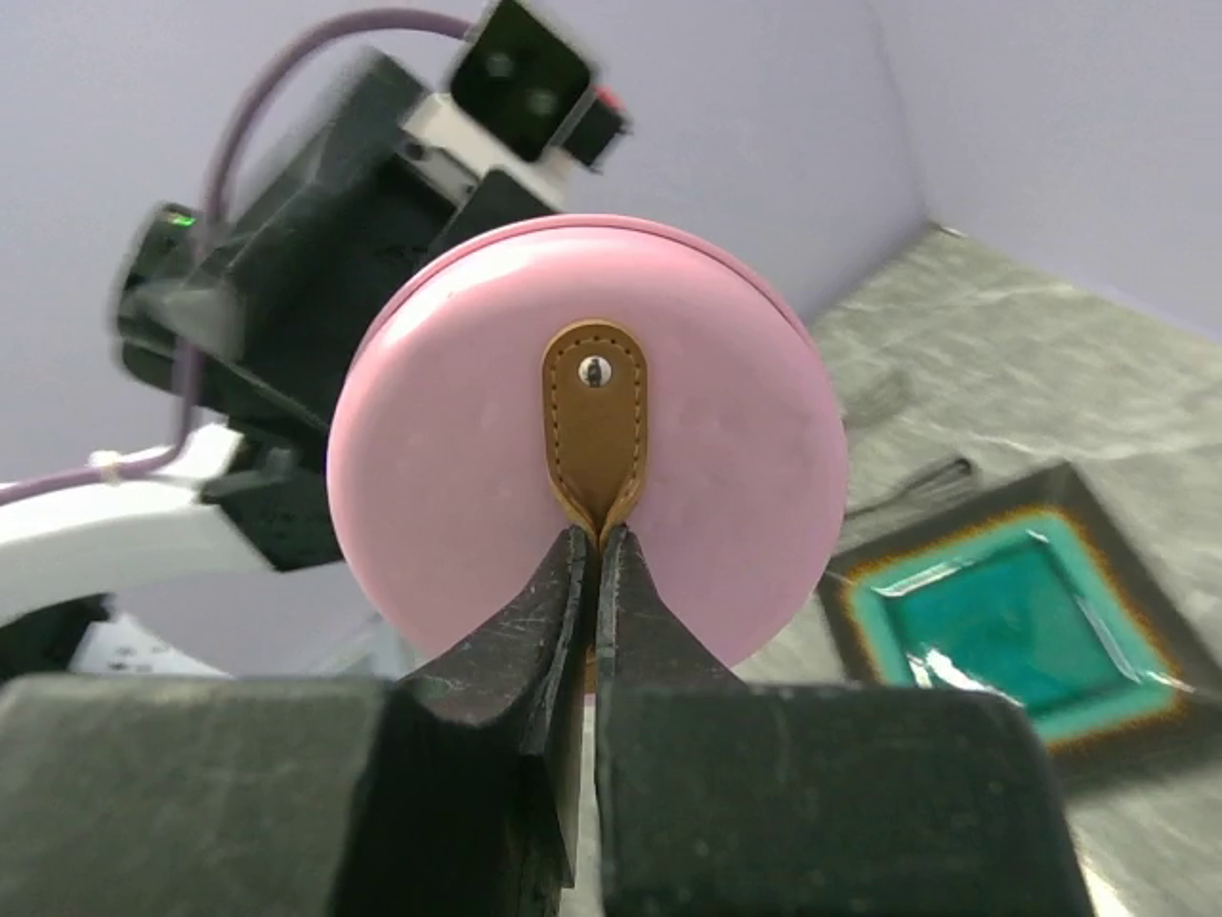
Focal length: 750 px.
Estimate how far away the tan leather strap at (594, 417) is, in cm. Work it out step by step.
Real span ≈ 4.0 cm
Edge pixels: (594, 321), (594, 537)
Span in pixels = 537 - 321 = 216 px
Distance from the camera = focal length × real span / span in pixels = 750 × 4.0 / 216 = 13.9 cm
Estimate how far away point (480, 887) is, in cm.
5.4
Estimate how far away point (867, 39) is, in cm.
72.8
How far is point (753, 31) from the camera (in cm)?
68.8
